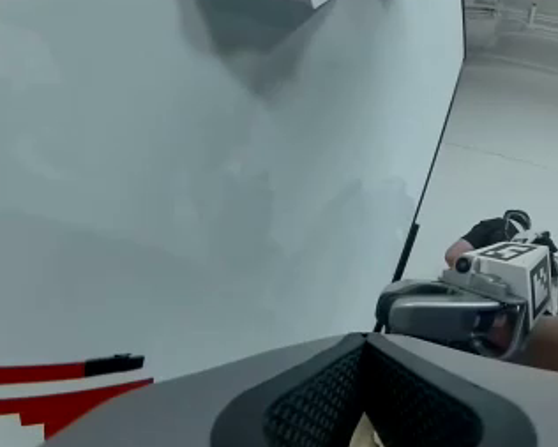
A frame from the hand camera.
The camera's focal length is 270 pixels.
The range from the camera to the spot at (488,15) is 129.3 centimetres.
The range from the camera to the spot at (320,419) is 7.4 centimetres.
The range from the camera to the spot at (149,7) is 10.2 centimetres.
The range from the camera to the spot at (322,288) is 33.0 centimetres.
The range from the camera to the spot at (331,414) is 7.8 centimetres.
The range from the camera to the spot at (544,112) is 139.3 centimetres.
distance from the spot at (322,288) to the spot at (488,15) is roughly 249.4 centimetres
